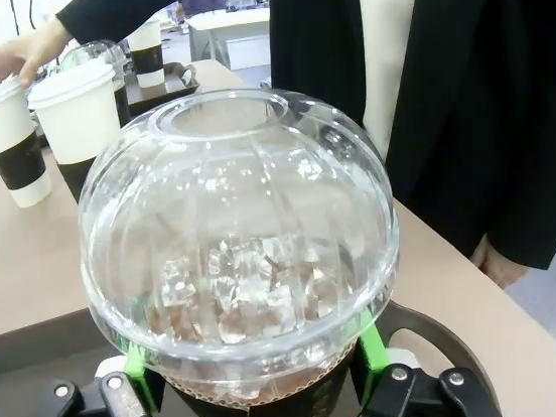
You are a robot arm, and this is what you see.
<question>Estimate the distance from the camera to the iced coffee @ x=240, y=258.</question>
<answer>8.3 cm.</answer>
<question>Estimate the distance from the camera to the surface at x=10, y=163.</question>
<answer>38.1 cm.</answer>
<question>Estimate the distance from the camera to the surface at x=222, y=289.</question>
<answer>8.1 cm.</answer>
